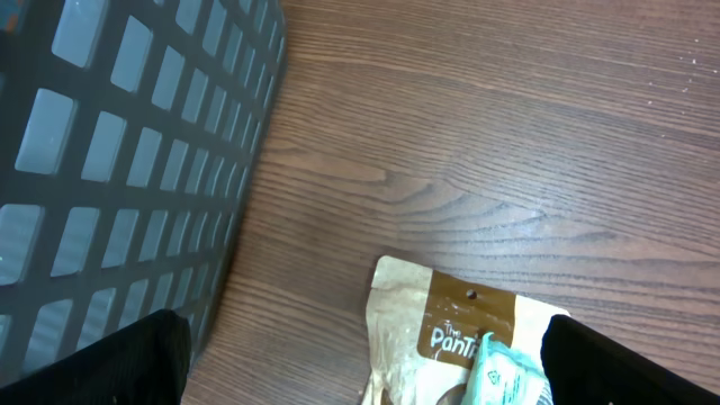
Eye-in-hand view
the brown snack bag at (431,311) is the destination; in depth from the camera, the grey basket at (141,79) goes farther
The direction the grey basket at (141,79) must move sideways to be horizontally centred in the image is right.
the on-screen vertical direction for getting the grey basket at (141,79) to the brown snack bag at (431,311) is down
To reach the brown snack bag at (431,311), the grey basket at (141,79) would have to move horizontally in the image, toward the right.
